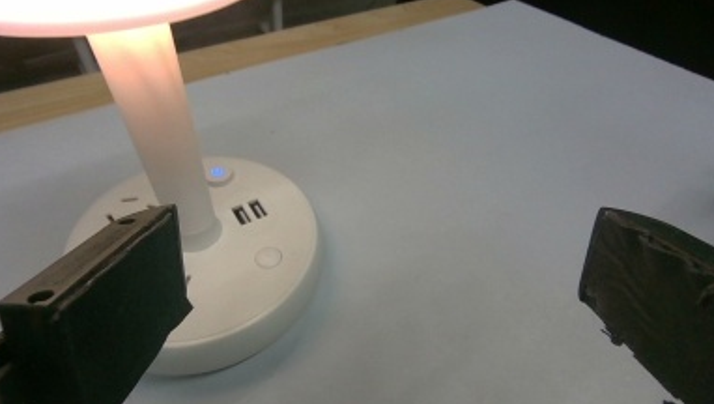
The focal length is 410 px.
The round button at (268, 257) or the blue-lit button at (219, 174): which one is nearer the camera?
round button
Point (60, 115) or point (556, 363): which one is nearer the camera?
point (556, 363)
The stem at (159, 122) or point (589, 8): which one is nearer the camera?
stem at (159, 122)
Point (442, 260) or point (357, 375): which one is nearer the camera?
point (357, 375)
Point (189, 330) or point (434, 227): which one is nearer the camera?
point (189, 330)
Please give distance of the round button at (268, 257) from point (442, 260). [mm]
98
